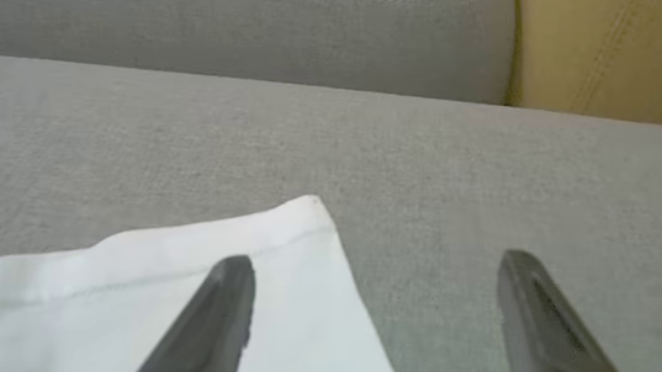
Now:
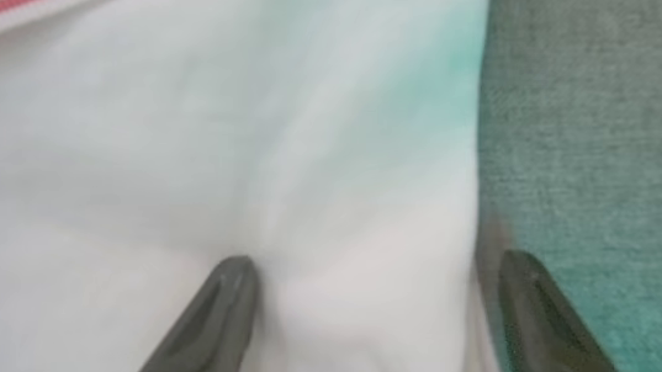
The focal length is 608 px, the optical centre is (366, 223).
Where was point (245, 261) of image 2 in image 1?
moved
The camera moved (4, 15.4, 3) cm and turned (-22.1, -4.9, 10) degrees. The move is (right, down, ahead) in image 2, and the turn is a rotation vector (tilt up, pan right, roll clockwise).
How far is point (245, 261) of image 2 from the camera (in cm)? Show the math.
Same point in image 1: it moved, so can't triangulate
Depth by eye ≈ 10.0 cm
